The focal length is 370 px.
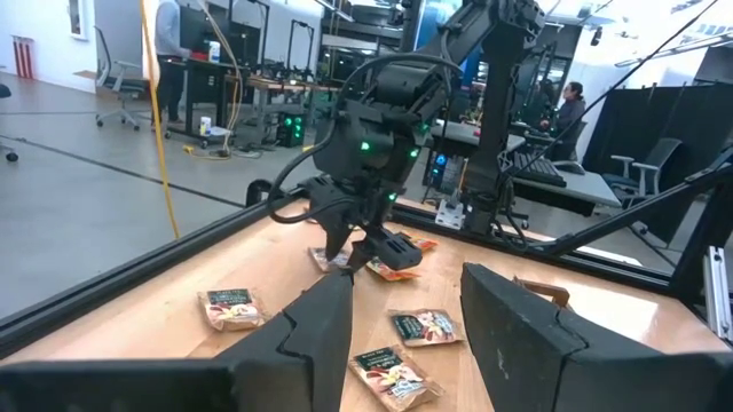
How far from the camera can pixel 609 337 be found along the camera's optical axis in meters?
0.062

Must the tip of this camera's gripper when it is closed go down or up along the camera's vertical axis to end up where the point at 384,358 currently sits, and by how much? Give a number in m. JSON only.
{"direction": "down", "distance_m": 0.125}

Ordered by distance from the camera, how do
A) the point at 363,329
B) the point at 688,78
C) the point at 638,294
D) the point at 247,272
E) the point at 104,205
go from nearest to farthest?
1. the point at 363,329
2. the point at 247,272
3. the point at 638,294
4. the point at 104,205
5. the point at 688,78

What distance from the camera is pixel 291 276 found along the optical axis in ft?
1.561

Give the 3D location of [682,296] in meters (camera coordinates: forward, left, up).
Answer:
(0.630, -0.537, -0.150)

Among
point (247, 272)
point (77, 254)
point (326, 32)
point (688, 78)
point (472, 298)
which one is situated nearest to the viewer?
point (472, 298)

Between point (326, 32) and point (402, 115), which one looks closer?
point (402, 115)

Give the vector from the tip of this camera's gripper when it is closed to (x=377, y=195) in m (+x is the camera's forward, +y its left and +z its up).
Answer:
(0.329, 0.001, 0.036)

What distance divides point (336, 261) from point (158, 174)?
10.541 ft

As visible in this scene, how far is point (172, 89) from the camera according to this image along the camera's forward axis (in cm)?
429.9

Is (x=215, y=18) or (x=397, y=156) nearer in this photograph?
(x=397, y=156)

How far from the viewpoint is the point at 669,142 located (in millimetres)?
3561

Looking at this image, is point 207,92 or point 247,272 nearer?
point 247,272

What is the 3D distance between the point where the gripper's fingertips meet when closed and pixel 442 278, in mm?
458

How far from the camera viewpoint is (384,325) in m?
0.415

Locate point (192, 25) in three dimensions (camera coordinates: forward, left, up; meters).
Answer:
(3.753, 1.803, 1.880)

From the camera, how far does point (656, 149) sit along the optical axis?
368.8cm

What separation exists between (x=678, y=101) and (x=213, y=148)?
4.873 meters

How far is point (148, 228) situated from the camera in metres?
2.273

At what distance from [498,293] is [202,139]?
15.628ft

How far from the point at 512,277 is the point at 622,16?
16.583 feet

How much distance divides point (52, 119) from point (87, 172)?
2.003m

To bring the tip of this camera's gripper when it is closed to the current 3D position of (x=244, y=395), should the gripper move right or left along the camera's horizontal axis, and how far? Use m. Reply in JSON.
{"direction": "left", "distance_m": 0.023}

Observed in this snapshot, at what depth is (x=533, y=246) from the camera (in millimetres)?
689

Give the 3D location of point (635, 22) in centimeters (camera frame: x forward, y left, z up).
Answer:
(418.7, -303.1, 214.1)

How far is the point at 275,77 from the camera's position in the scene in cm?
473.5

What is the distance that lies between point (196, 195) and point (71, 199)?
0.787 metres
